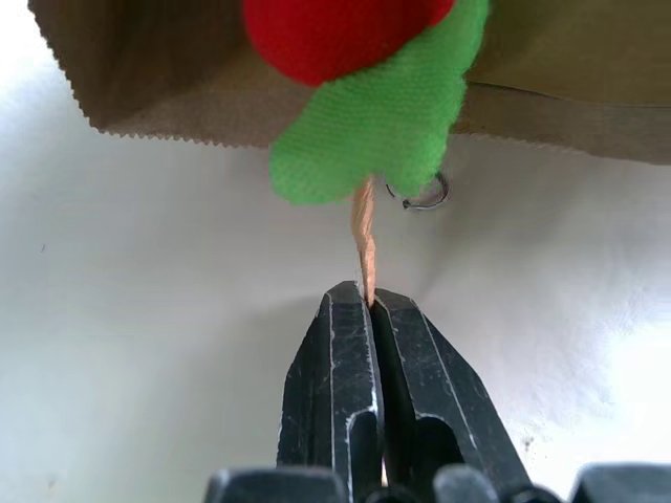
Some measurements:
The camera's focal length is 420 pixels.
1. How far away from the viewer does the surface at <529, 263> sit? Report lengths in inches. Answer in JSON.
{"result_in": 4.2}
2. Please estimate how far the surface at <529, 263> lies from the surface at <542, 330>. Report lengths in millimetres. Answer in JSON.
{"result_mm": 17}
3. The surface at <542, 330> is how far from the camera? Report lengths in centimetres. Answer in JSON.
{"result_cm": 10.3}
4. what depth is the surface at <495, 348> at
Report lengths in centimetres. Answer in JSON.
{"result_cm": 10.3}
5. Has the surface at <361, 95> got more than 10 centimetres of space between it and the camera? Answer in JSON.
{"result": false}
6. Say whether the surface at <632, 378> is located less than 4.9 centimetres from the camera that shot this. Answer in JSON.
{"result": false}
